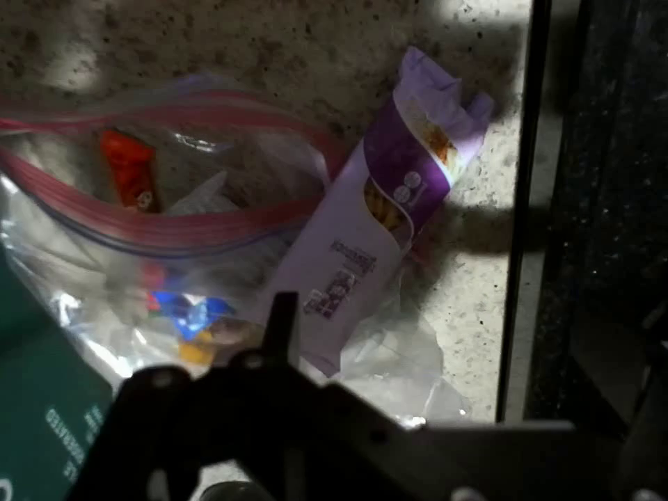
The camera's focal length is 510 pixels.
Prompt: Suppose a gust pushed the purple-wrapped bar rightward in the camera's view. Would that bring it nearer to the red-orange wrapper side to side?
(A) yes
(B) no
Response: B

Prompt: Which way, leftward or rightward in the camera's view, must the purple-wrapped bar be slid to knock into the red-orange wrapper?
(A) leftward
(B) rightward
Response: A

